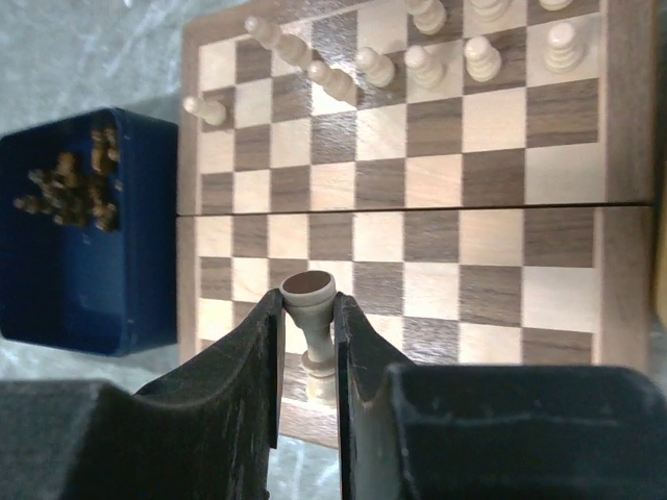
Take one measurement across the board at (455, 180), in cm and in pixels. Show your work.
Real size: about 28.6 cm
Endpoints: (179, 175), (649, 184)
Apparent size = sqrt((649 - 179)^2 + (184 - 175)^2) = 470 px
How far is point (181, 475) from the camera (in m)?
0.056
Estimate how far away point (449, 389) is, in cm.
3.4
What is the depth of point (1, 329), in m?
0.401
